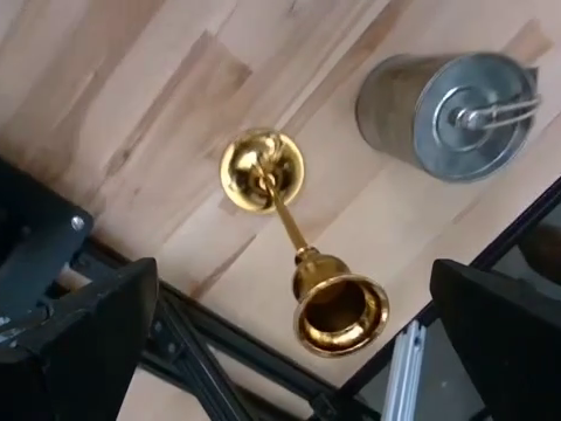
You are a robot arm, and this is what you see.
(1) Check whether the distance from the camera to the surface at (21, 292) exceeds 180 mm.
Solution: Yes.
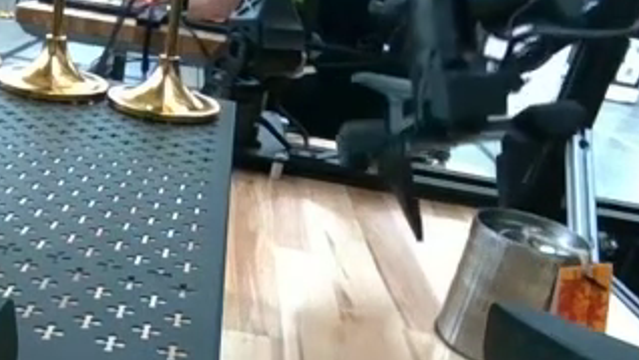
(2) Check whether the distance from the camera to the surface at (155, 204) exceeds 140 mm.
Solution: Yes.
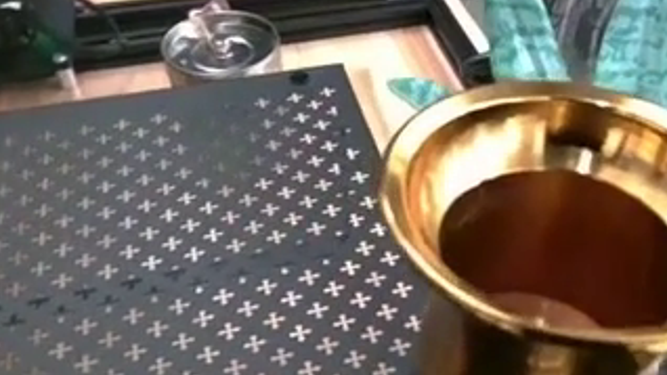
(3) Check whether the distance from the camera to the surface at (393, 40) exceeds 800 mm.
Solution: No.
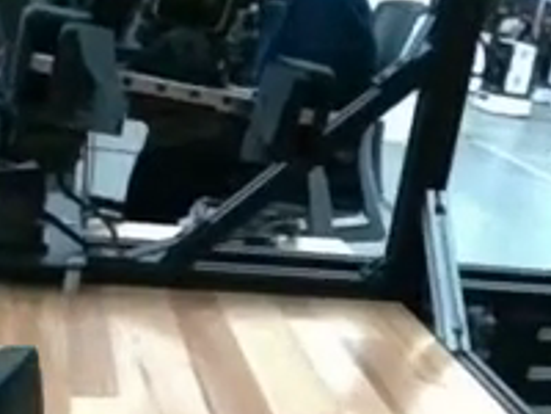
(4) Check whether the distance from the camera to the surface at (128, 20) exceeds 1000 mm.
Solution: No.
